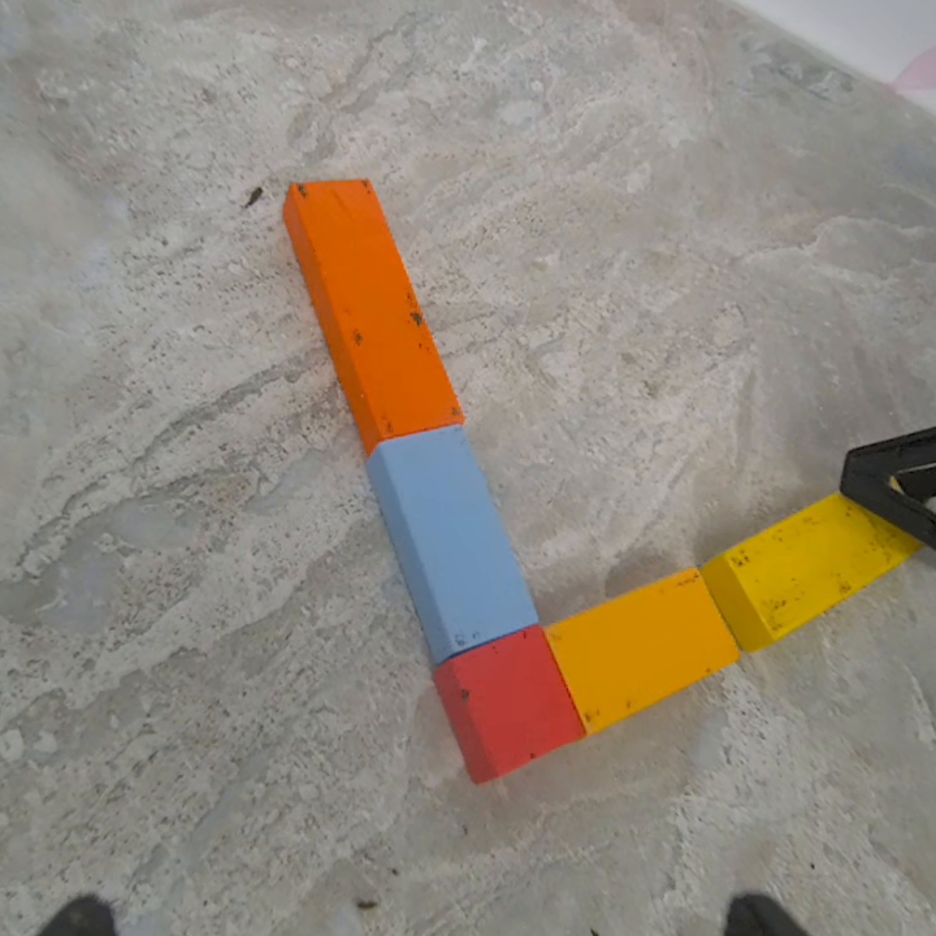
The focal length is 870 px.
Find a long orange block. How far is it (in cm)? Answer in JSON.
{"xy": [372, 312], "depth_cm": 26.9}
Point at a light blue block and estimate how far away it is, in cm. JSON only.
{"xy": [449, 538], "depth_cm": 24.5}
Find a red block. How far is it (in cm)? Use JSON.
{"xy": [503, 702], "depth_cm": 23.0}
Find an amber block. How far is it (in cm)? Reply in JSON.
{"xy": [640, 648], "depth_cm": 25.2}
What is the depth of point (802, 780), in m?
0.268
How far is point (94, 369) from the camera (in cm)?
24.6
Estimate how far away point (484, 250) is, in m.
0.318
